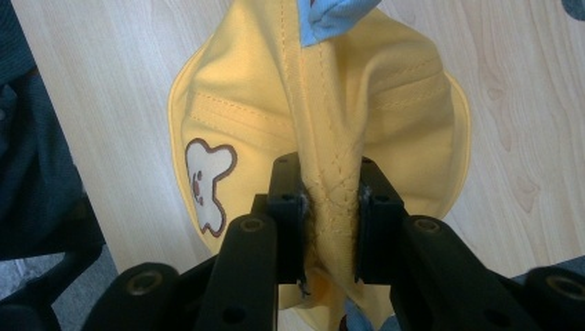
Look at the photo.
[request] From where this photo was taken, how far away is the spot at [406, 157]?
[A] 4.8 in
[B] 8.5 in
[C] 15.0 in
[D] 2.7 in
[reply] A
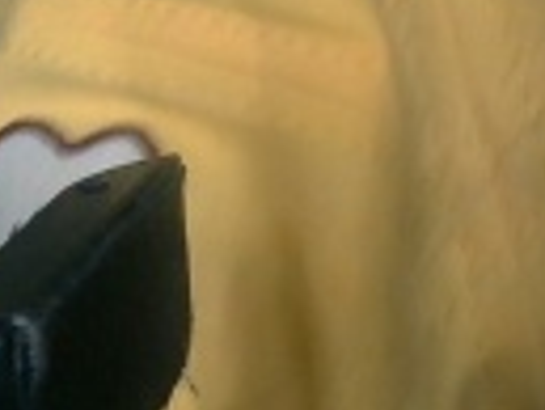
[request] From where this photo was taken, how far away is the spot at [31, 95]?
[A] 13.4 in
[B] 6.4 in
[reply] B
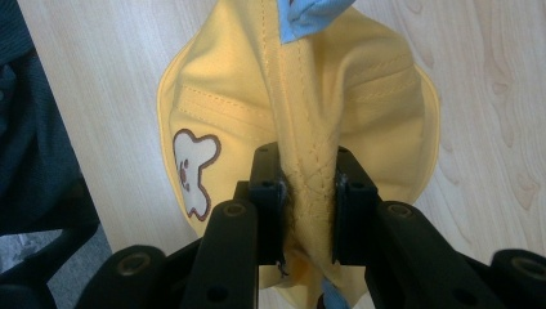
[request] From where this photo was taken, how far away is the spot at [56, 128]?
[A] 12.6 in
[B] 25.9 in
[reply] A
